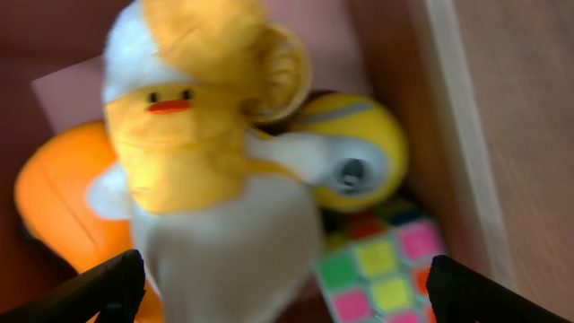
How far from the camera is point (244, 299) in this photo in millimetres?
100

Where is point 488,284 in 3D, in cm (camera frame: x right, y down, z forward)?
(5.0, 3.0, 7.2)

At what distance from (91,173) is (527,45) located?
0.237 m

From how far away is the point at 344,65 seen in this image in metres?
0.169

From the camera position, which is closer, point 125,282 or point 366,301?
point 125,282

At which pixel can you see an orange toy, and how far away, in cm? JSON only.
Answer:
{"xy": [62, 197], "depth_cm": 12.2}

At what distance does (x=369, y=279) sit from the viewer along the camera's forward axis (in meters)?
0.128

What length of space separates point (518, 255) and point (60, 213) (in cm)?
25.9

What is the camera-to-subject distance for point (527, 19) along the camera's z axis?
0.164m

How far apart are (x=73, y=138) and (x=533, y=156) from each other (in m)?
0.249

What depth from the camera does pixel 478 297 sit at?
0.071m

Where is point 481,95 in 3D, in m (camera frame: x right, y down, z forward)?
(0.114, -0.040, 0.171)

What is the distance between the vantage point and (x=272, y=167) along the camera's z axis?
10.7 cm

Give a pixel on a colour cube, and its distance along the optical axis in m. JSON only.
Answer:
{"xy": [386, 268], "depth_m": 0.128}

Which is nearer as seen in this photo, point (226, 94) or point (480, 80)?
point (226, 94)

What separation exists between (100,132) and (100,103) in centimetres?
6.1

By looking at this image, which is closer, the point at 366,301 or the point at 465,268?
the point at 465,268

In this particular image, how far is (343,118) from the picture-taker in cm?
12.7

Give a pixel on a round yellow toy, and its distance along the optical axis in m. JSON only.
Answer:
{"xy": [368, 143], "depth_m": 0.124}

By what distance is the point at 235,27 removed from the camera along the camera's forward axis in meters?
0.097
